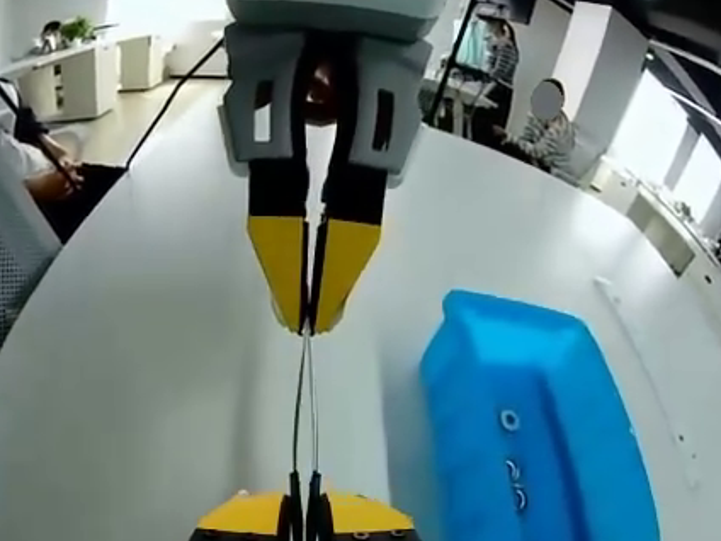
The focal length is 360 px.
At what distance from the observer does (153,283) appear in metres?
0.20

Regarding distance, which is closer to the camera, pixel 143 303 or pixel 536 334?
pixel 143 303

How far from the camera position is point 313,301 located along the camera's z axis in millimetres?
141

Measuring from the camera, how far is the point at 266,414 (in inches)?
6.34

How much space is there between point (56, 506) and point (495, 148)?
245.0 cm

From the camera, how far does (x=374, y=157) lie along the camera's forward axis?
0.13 metres

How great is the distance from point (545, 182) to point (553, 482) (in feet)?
2.27

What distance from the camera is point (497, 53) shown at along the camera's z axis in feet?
5.47

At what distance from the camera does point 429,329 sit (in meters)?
0.24

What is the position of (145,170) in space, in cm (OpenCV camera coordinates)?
(-21.6, -11.3, 31.6)

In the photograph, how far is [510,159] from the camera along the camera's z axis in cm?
75.7

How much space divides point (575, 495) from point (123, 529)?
24.9 centimetres

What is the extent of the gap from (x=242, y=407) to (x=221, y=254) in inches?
4.85

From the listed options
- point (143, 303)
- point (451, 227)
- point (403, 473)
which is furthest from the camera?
point (451, 227)

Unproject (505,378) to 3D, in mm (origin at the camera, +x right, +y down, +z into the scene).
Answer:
(102, 69, 224)

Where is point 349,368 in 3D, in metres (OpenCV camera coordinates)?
(-0.006, 0.055, 0.198)

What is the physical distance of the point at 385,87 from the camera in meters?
0.13

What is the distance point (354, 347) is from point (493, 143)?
232.6cm

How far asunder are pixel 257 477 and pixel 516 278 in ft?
0.97

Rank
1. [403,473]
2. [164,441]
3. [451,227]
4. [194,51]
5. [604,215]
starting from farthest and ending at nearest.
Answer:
1. [194,51]
2. [604,215]
3. [451,227]
4. [403,473]
5. [164,441]

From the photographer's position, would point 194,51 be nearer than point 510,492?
No

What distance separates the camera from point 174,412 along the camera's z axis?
146 millimetres
